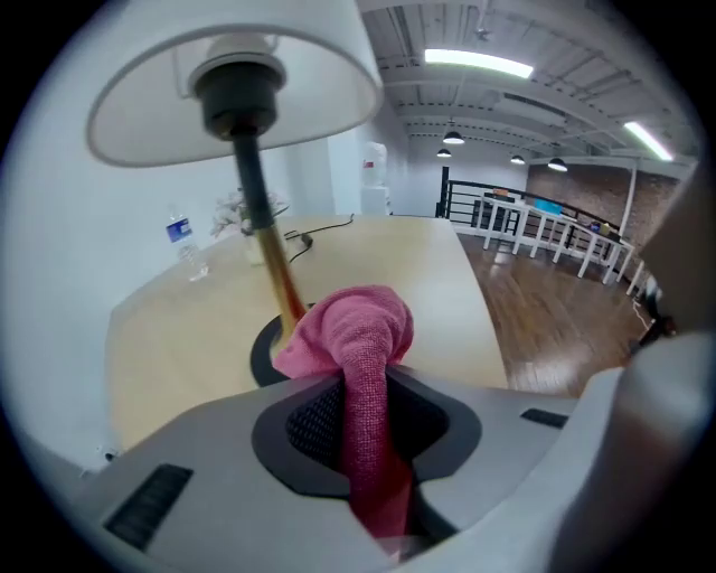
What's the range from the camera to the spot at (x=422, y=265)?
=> approx. 34.5 centimeters
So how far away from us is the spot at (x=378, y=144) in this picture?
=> approx. 149.2 centimeters
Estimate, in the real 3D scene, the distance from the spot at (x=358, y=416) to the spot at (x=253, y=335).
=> approx. 19.5 centimeters
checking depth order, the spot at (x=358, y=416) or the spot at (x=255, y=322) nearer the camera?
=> the spot at (x=358, y=416)
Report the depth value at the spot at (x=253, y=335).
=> approx. 20.5 centimeters
